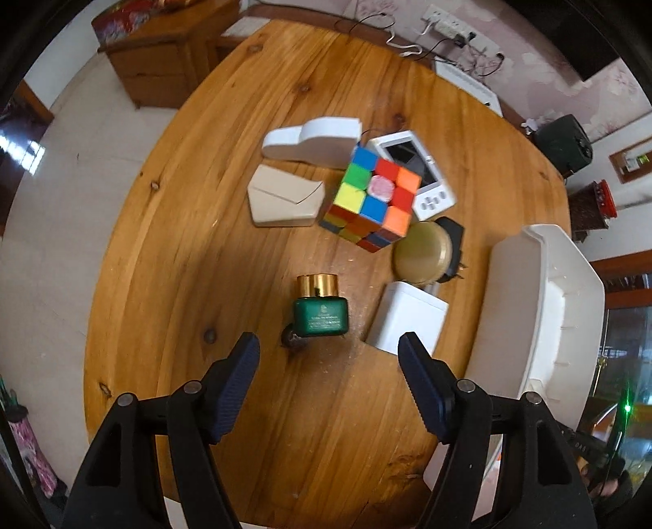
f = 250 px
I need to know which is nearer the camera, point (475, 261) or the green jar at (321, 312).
green jar at (321, 312)
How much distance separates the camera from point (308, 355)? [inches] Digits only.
7.7
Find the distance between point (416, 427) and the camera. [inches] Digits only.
8.1
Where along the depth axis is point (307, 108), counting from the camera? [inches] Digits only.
8.8
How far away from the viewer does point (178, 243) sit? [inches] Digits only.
7.2
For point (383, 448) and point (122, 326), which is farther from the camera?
point (383, 448)
